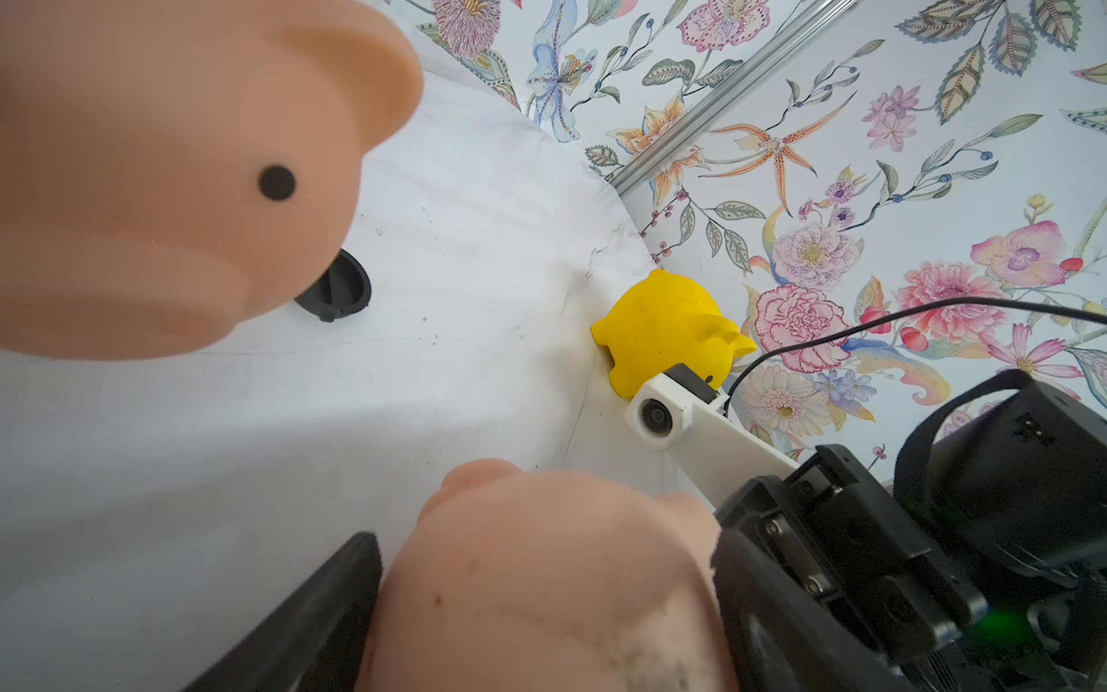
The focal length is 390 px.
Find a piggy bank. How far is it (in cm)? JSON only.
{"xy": [548, 587], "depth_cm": 7.2}
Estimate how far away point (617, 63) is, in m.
0.608
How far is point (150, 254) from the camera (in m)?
0.069
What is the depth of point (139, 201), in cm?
6.5
